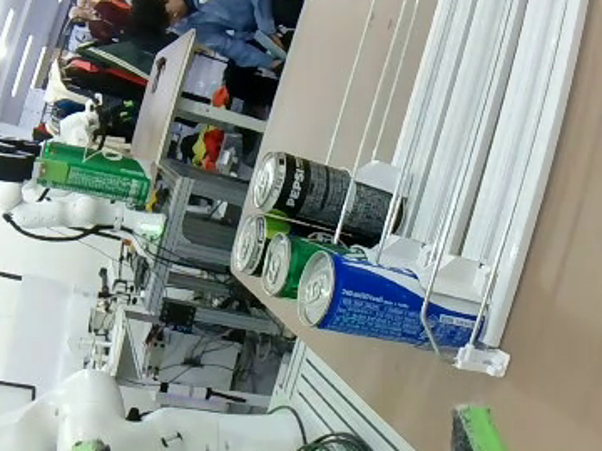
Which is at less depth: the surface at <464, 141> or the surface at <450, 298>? the surface at <450, 298>
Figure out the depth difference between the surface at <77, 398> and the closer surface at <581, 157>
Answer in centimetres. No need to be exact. 44 centimeters
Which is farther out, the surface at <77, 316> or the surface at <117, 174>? the surface at <77, 316>
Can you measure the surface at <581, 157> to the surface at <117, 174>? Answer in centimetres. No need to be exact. 48 centimeters
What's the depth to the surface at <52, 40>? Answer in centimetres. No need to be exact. 611 centimeters
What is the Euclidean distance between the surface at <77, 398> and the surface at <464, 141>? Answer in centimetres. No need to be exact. 66 centimeters
